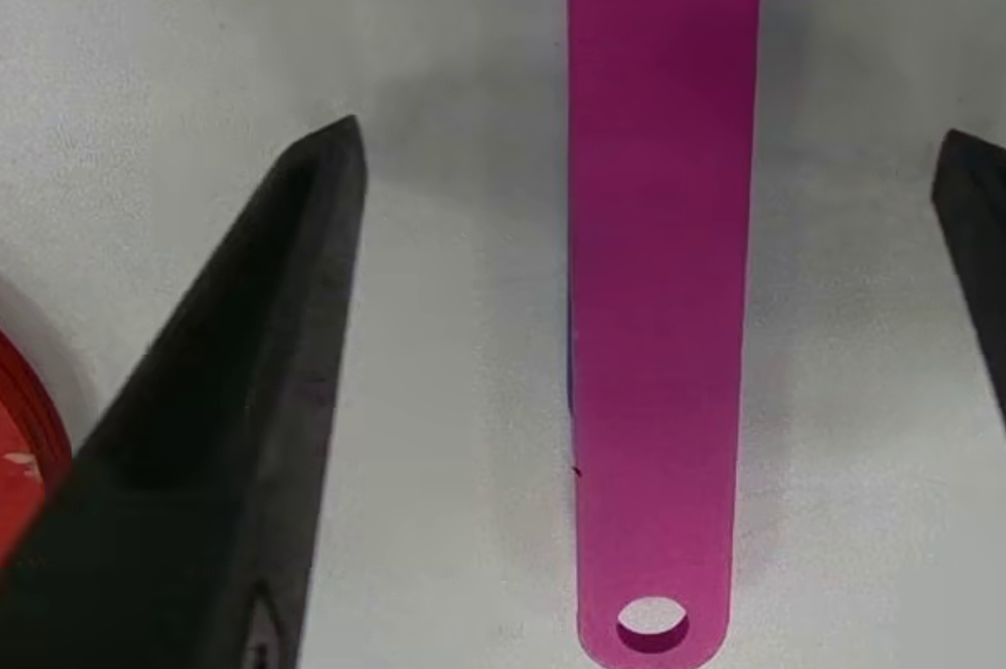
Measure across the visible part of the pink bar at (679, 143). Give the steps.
Real span ~ 2.0 cm
Opposite edges: (568, 143), (753, 143)
Apparent span = 753 - 568 = 185 px
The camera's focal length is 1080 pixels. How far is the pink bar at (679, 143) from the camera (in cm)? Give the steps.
Depth = focal length * real span / apparent span = 1080 * 2.0 / 185 = 11.7 cm
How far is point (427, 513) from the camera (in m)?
0.149
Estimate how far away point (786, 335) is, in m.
0.137
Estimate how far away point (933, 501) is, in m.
0.147
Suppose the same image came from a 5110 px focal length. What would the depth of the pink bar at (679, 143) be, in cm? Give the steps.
Depth = focal length * real span / apparent span = 5110 * 2.0 / 185 = 55.2 cm
